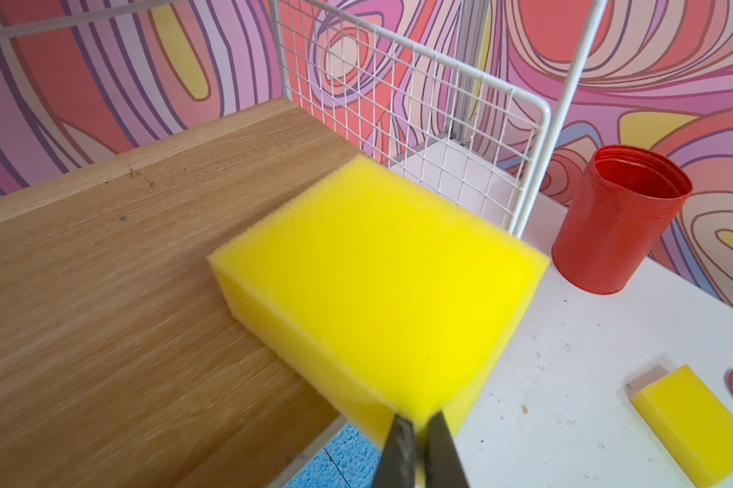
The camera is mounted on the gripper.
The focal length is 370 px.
**Question:** Reading the camera's view from left to right, is the gripper reached before the red cup?
**Answer:** yes

**Question:** Would the red cup be left of centre in a horizontally flipped copy of this image?
**Answer:** yes

**Question:** To bring the camera into contact with one of the red cup or the yellow sponge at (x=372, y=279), which needs less travel?
**Answer:** the yellow sponge

**Question:** If the two objects were slid sideways until they lined up along the camera's line of sight, which would block the other from view, the yellow sponge or the red cup?
**Answer:** the yellow sponge

